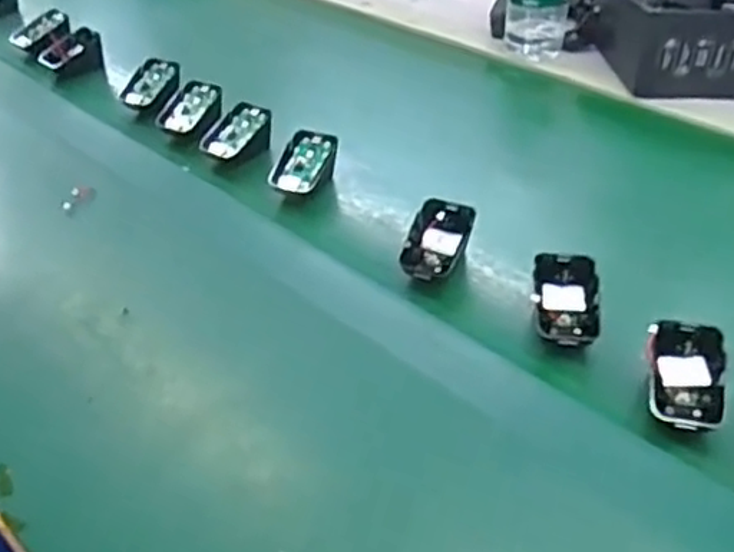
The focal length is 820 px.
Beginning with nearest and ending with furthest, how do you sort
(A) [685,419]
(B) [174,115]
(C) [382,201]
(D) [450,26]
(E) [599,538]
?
(E) [599,538] → (A) [685,419] → (C) [382,201] → (B) [174,115] → (D) [450,26]

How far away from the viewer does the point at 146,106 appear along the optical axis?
0.85 metres

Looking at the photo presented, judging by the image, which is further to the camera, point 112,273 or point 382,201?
point 382,201

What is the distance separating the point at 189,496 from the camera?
18.98 inches

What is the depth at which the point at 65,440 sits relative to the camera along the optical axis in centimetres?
51.5

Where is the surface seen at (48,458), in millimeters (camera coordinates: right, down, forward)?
(-198, 113, 506)

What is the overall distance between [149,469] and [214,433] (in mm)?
45

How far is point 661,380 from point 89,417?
364mm

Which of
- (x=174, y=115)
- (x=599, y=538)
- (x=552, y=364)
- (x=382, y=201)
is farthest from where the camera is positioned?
(x=174, y=115)

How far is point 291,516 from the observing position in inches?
18.67

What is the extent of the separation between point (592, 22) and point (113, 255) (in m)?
0.62

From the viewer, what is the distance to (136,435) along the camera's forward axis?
51.8cm

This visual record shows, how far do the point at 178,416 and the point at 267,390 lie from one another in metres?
0.06

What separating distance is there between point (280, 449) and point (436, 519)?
0.11 meters

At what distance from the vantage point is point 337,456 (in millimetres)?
508

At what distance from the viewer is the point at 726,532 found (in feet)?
1.49

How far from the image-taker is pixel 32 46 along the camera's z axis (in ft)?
3.19

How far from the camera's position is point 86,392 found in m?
0.54

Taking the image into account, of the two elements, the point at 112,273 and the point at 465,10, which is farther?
the point at 465,10

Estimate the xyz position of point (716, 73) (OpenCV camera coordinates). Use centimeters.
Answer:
(35.3, -20.5, 83.9)

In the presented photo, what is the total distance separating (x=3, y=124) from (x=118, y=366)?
448 mm

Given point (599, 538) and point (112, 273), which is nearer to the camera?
point (599, 538)

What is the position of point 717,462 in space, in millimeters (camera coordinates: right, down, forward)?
(209, 111, 505)
